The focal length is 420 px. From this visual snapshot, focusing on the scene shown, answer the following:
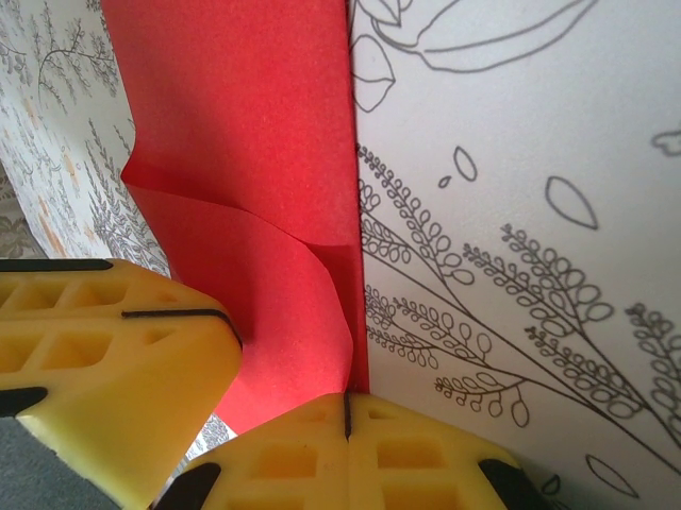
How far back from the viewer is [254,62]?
0.072m

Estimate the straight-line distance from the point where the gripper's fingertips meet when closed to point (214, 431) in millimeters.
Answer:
133

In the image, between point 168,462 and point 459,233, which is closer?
point 459,233

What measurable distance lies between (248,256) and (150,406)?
0.122 feet

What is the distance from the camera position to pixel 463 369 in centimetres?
6.6

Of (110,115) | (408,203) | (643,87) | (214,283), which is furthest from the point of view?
(110,115)

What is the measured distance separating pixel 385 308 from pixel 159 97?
78 mm

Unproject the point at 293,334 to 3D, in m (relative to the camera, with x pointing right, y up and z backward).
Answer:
(-0.012, -0.018, -0.096)

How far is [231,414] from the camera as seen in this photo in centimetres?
14.4

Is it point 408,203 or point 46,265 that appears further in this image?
point 46,265

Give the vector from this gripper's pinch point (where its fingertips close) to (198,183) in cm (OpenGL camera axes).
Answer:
(-3.8, 5.4, -1.2)

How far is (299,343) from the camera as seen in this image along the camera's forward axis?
3.76 inches

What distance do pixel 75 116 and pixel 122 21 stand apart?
0.304 ft

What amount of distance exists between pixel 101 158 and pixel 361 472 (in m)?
0.164

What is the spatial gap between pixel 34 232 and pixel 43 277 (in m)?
0.488

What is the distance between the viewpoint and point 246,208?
9.2cm

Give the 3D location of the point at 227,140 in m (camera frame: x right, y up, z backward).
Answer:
(-0.025, 0.024, -0.088)

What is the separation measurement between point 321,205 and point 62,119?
7.18 inches

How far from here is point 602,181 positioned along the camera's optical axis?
0.042 m

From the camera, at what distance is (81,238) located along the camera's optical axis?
0.271 metres

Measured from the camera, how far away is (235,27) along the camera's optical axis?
0.237 feet

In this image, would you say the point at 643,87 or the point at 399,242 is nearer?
the point at 643,87

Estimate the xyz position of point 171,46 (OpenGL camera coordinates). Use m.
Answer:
(-0.038, 0.046, -0.090)

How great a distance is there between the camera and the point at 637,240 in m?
0.041

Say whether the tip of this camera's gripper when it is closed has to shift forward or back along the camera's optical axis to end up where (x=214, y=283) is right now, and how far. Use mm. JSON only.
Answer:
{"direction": "forward", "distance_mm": 22}

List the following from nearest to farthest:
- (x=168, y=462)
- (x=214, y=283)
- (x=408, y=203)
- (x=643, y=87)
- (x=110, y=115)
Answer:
(x=643, y=87), (x=408, y=203), (x=168, y=462), (x=214, y=283), (x=110, y=115)

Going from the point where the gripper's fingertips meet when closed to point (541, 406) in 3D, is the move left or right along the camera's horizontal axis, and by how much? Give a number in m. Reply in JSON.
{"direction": "right", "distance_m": 0.026}
